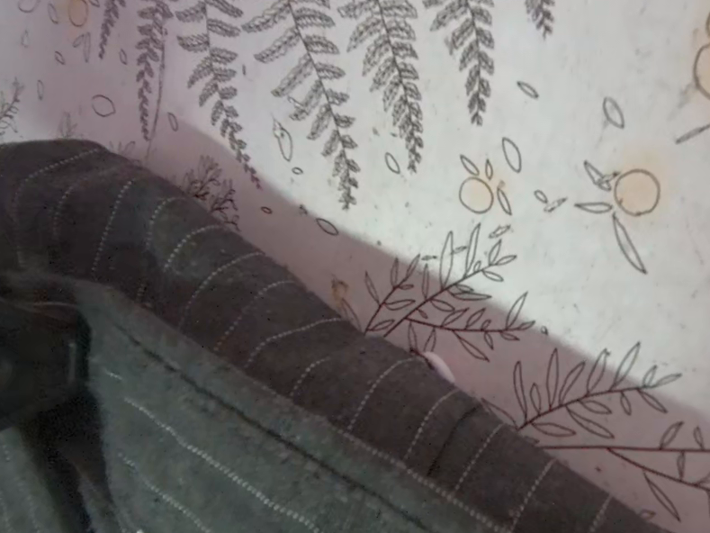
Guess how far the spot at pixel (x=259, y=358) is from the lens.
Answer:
13.1 cm
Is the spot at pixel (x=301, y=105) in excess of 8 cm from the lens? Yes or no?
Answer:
yes
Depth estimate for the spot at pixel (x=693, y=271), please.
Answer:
9.7 cm
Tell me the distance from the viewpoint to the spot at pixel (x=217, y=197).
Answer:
17.5 cm
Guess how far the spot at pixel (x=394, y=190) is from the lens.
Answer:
13.9 cm
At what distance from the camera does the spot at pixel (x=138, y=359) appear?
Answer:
13.3 cm
